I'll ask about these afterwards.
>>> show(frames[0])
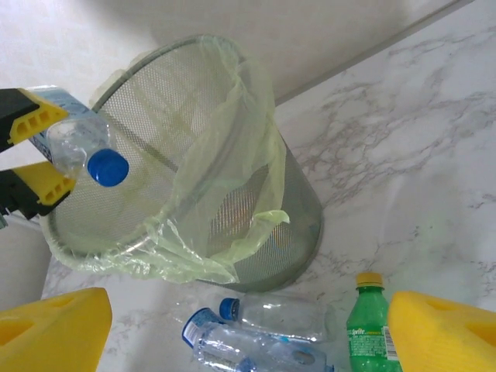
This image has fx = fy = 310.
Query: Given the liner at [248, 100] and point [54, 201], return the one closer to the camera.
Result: The liner at [248, 100], by the look of it.
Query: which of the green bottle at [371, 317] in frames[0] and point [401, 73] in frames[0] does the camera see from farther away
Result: Point [401, 73] in frames[0] is farther.
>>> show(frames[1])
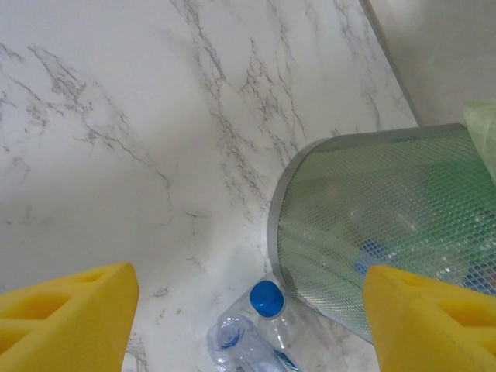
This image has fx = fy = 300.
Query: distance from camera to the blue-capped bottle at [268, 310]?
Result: Depth: 0.286 metres.
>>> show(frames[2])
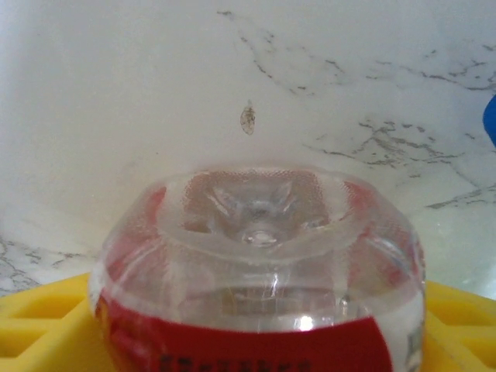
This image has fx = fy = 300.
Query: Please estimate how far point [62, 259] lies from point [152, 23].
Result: Around 0.080 metres, point to point.
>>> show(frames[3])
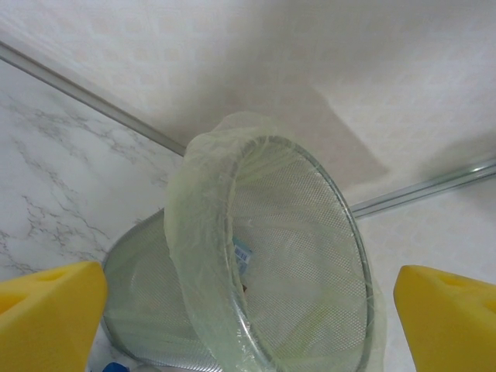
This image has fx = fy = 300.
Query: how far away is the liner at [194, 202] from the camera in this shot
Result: 0.244 metres.
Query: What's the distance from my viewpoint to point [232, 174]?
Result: Around 0.253 metres.
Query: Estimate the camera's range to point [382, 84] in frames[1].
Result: About 0.449 metres.
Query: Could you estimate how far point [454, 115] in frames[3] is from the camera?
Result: Close to 0.558 metres.
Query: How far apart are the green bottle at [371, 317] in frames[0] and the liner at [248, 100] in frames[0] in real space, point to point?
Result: It's about 0.263 metres.
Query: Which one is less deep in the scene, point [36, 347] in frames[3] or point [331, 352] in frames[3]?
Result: Point [36, 347] in frames[3] is nearer the lens.
